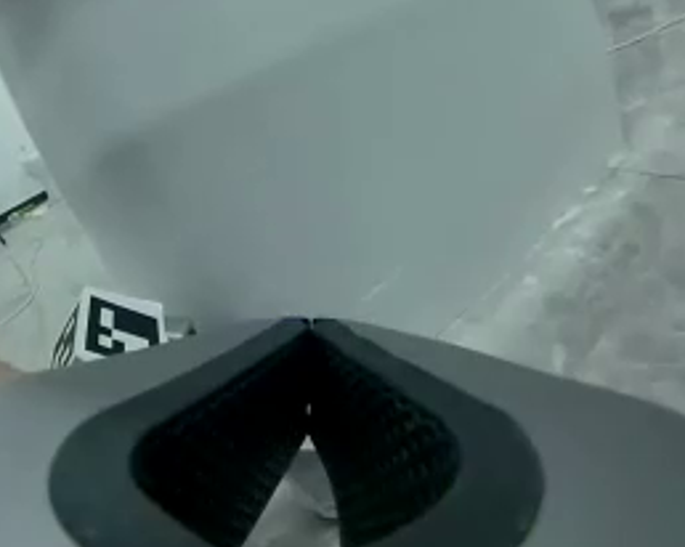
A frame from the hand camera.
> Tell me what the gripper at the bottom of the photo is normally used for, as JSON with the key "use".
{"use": "grasping and holding objects"}
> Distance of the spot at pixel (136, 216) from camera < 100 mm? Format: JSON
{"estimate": false}
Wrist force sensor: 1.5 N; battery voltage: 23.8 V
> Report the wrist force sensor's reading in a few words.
1.5 N
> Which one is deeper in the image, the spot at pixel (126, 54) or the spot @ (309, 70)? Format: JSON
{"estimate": "spot @ (309, 70)"}
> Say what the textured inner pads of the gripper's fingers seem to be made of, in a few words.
Black rubber or soft plastic
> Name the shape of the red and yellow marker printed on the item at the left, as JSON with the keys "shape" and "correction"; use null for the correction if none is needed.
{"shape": "square", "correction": "The marker is black and white, not red and yellow."}
